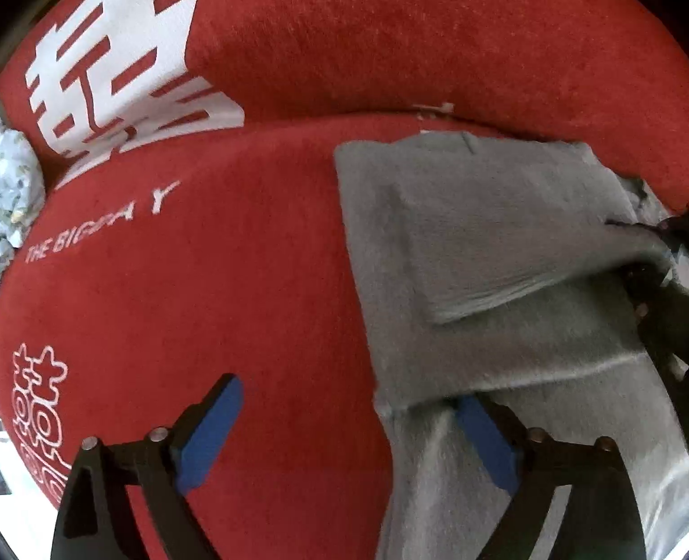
What's the depth of the surface at column 361, row 415 in this frame in inches?

It's about 4.6 inches away.

Which of the surface at column 254, row 199 and the surface at column 358, row 471 is the camera farther from?

I think the surface at column 254, row 199.

which of the surface at column 339, row 368 and the surface at column 520, row 350 does the camera see from farther away

Looks like the surface at column 339, row 368.

